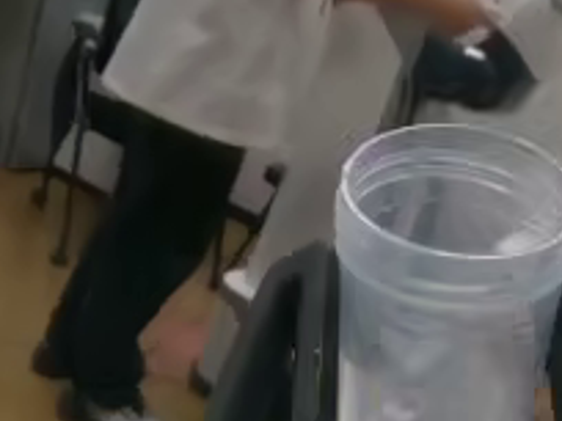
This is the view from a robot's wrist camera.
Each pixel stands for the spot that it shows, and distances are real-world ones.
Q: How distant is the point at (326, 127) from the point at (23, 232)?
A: 128.4 cm
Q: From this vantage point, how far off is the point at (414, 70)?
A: 196.8 cm
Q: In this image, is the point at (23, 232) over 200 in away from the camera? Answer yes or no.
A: no
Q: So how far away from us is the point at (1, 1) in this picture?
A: 338.2 cm
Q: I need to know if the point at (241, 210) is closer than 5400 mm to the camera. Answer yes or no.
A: yes
